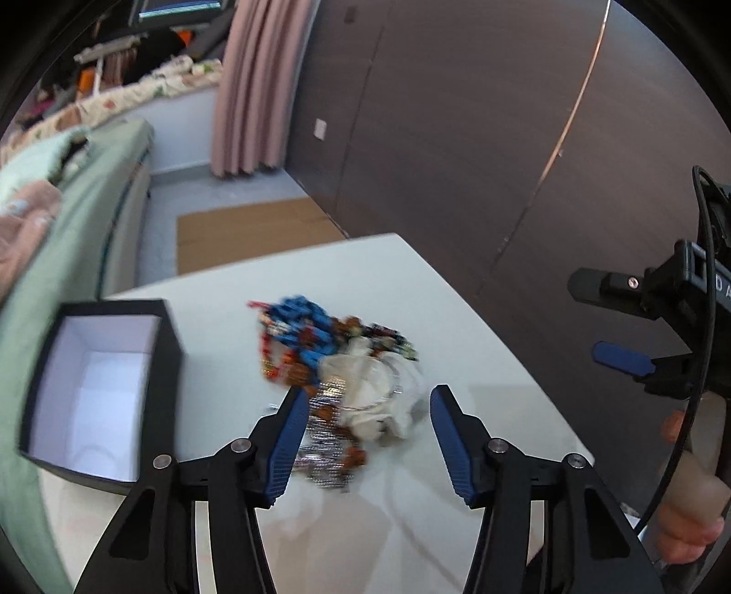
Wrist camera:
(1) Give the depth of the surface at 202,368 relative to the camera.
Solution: That's 0.181 meters.
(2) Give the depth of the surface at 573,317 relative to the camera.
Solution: That's 0.471 meters.
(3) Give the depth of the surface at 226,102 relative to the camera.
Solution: That's 0.903 meters.
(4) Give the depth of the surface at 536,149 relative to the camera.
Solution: That's 0.428 meters.
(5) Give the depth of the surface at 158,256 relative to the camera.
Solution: That's 0.812 meters.
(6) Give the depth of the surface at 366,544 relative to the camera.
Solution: That's 0.129 meters.
